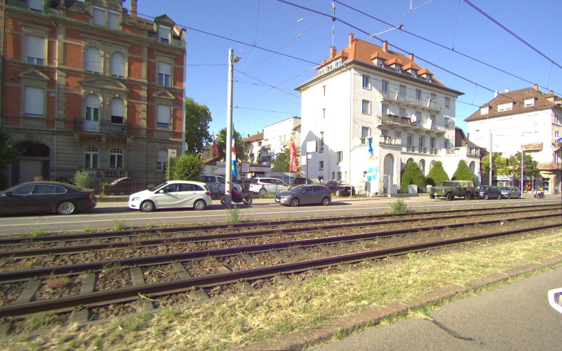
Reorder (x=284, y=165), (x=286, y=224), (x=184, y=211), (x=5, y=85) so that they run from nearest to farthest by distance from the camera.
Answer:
(x=286, y=224) < (x=184, y=211) < (x=5, y=85) < (x=284, y=165)

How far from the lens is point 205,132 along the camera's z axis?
205 ft

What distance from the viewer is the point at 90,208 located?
14869mm

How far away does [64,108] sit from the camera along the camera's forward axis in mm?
21782

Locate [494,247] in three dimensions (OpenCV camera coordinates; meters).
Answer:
(4.59, 1.46, 6.26)

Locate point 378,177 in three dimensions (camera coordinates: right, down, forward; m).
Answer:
(11.13, -0.01, 33.69)

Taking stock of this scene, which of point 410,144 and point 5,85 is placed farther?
point 410,144

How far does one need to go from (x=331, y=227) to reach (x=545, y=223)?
8.06 metres

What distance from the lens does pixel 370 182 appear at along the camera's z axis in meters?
34.4

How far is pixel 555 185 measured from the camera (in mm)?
55800

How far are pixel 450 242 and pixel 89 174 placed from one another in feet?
82.1

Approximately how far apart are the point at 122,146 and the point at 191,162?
744 centimetres

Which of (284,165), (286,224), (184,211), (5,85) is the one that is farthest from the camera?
(284,165)

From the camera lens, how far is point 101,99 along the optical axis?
22999 mm

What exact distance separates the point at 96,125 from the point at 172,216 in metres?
15.6

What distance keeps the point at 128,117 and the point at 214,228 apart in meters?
19.8

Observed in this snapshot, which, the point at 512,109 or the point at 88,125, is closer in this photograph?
the point at 88,125

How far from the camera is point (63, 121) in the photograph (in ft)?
71.5

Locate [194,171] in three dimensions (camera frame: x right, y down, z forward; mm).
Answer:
(-6364, -402, 20785)

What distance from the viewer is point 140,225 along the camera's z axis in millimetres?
8827

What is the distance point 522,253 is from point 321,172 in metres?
35.8

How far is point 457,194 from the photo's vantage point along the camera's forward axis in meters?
31.7
